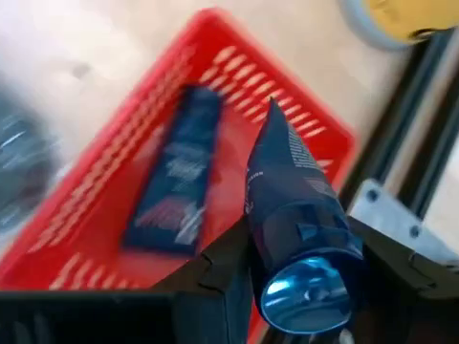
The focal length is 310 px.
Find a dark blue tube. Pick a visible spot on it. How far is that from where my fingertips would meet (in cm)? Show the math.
Where the fingertips would meet: at (294, 227), depth ~ 10.9 cm
Dark blue tube: at (282, 182), depth ~ 8.9 cm
Ahead = object depth - fingertip depth = 8.9 - 10.9 = -2.0 cm
Right of the fingertips ~ -0.5 cm
Down from the fingertips ~ -1.6 cm
Total distance = sqrt(ahead**2 + right**2 + down**2) = sqrt((-2.0)**2 + (-0.5)**2 + (-1.6)**2) = 2.6 cm
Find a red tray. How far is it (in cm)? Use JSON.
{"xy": [100, 239], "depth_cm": 18.0}
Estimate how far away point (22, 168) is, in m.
0.163
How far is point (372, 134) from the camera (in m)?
0.276
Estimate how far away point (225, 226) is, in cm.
21.1
